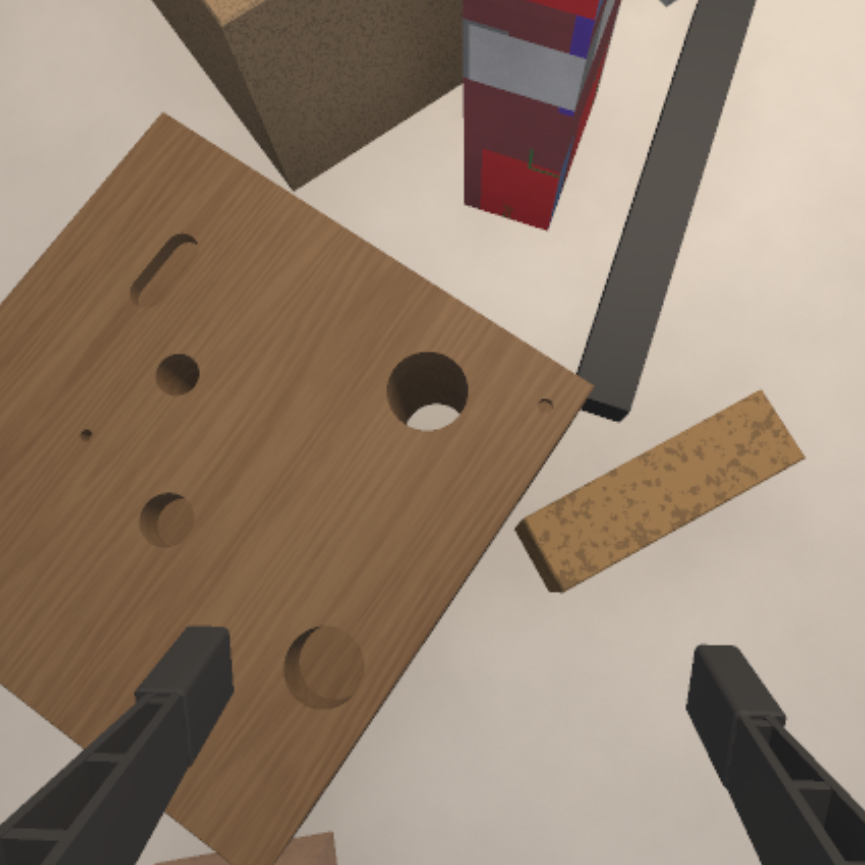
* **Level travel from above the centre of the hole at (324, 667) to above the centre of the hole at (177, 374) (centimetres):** 10
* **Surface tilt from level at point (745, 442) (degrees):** 0
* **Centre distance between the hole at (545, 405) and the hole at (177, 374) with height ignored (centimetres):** 12
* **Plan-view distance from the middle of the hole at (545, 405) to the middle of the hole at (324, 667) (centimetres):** 11
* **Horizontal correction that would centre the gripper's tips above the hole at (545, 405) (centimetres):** 8
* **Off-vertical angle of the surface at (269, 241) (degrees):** 90
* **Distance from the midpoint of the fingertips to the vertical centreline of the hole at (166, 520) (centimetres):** 10
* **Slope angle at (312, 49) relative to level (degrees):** 90
